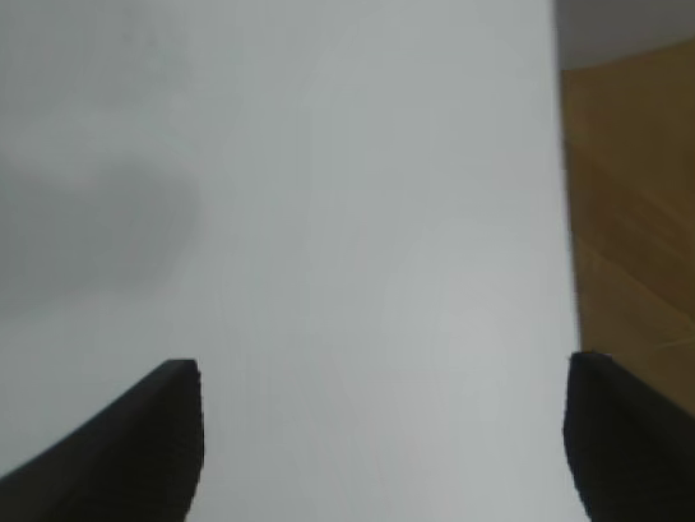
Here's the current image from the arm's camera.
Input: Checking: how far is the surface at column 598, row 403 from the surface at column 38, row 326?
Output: 33.5 centimetres
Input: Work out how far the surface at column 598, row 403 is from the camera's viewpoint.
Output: 10.5 centimetres
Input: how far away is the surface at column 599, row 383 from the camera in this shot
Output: 10.5 centimetres
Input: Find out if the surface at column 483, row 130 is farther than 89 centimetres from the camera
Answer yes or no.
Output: No
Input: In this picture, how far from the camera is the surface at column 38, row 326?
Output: 36.7 centimetres
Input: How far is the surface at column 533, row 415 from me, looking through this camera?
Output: 39.9 centimetres
